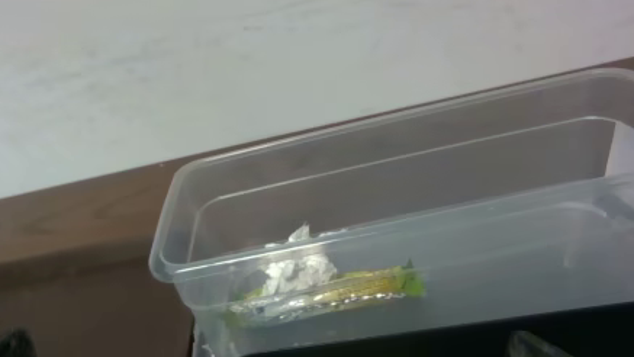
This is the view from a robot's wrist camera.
[request] Give me the depth of point (x=489, y=301). I need it in meters. A rough figure will do.
[reply] Approximately 0.26 m.
[request] At what distance from the camera does point (x=280, y=215) appear (meters)? A rough figure will do.
[reply] Approximately 0.36 m.
[request] In this picture, how far from the camera is point (x=578, y=176) (meters)? A rough figure will do.
[reply] Approximately 0.38 m.
